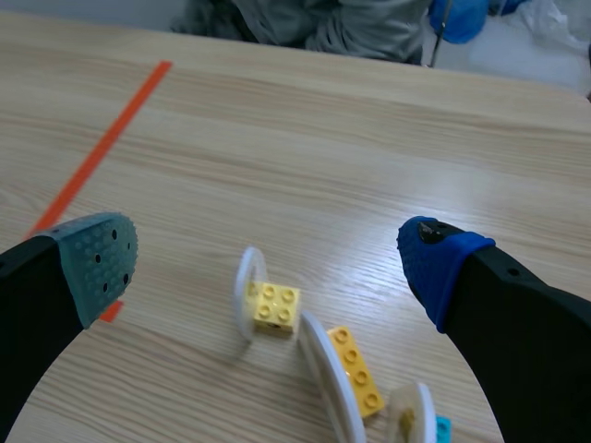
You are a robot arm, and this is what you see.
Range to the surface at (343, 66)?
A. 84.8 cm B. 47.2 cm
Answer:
B
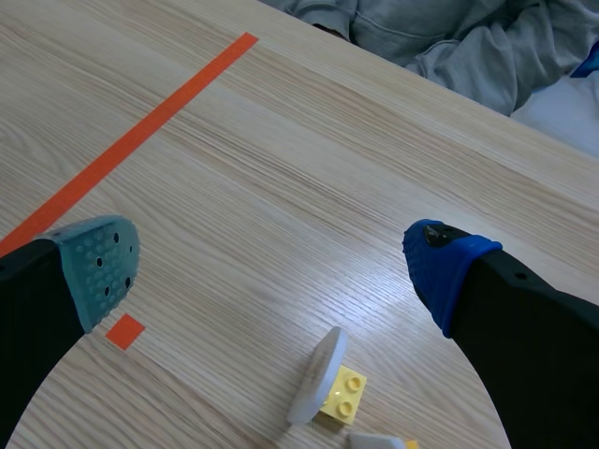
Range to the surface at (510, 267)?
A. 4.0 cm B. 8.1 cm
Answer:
B
